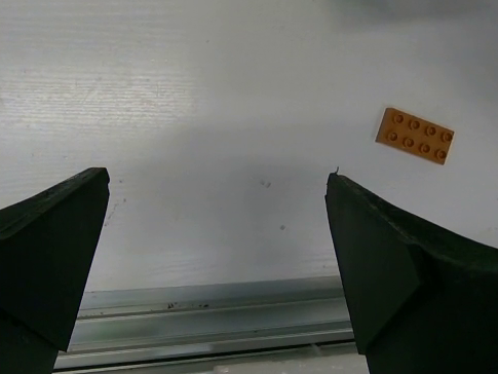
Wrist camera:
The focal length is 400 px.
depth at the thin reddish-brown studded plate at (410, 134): 34.7 cm
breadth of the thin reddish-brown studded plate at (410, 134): 3.0 cm
